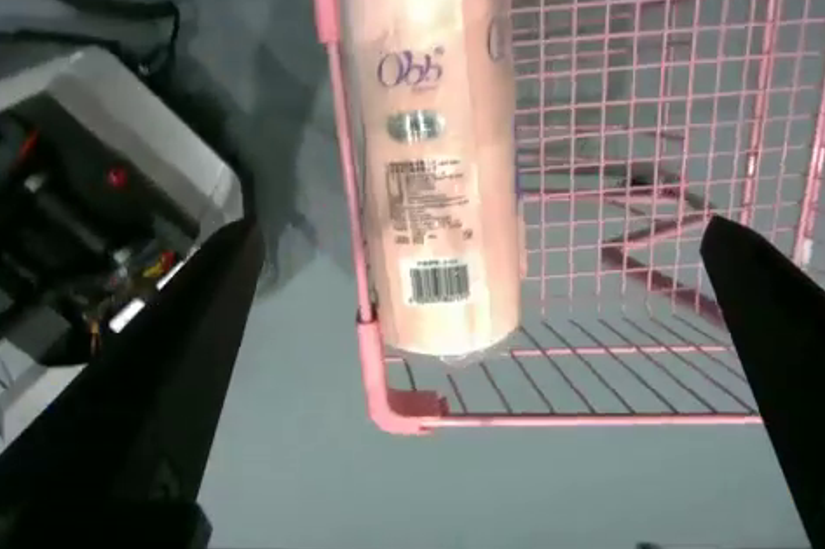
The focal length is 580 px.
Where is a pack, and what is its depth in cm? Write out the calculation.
Location: (421, 152)
Edge pixels: (365, 168), (513, 153)
Apparent span = √((513 - 365)² + (168 - 153)²) = 149 px
Actual span ≈ 7.4 cm
Distance = focal length · actual span / apparent span = 580 · 7.4 / 149 = 28.8 cm
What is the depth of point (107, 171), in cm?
74.9
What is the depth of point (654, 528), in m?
1.29
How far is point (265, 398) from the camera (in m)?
1.06
